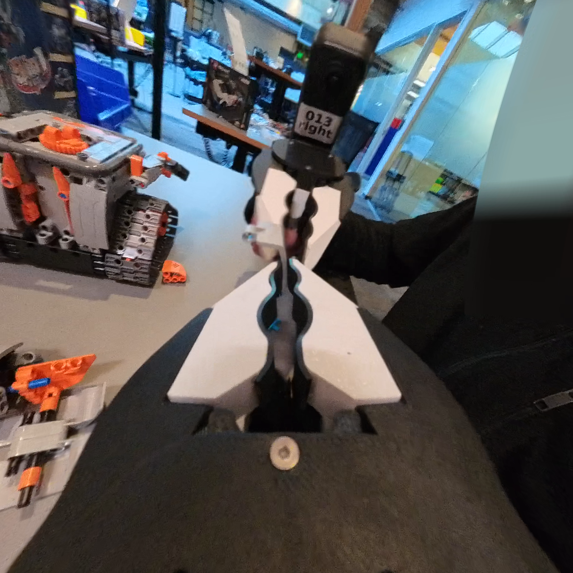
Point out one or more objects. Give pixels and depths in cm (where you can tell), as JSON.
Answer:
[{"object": "grey table", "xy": [201, 217], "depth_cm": 40.6}, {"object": "long grey toy-brick assembly", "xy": [286, 310]}]

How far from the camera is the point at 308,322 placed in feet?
0.294

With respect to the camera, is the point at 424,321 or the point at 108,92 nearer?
the point at 424,321

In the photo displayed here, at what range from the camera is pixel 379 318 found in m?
1.745

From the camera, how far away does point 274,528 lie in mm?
40

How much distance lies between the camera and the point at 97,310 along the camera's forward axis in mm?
222

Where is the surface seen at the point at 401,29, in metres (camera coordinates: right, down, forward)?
(2.098, -4.690, 4.395)

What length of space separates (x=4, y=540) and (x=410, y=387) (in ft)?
0.674

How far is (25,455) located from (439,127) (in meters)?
4.616

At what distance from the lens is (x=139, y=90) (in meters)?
3.189

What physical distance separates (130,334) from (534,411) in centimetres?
32.0

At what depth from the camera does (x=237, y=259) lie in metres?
0.357

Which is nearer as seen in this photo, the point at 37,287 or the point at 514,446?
the point at 514,446

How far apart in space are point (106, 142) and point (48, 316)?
0.527 ft

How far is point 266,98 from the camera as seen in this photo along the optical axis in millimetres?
3882

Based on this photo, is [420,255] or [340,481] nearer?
[340,481]

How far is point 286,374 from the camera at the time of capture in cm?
24.5

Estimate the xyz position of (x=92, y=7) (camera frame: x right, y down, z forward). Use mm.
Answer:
(-1608, -2307, 1988)
